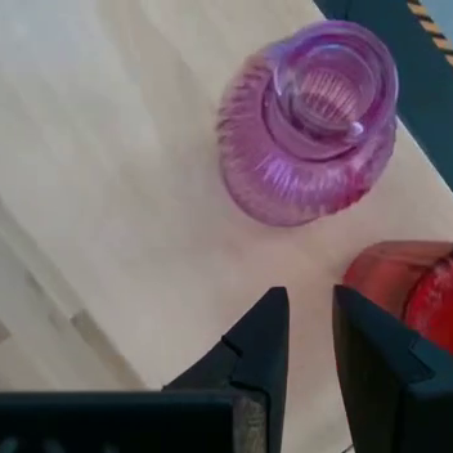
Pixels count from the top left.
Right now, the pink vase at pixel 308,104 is 2.0 inches from the gripper tips.
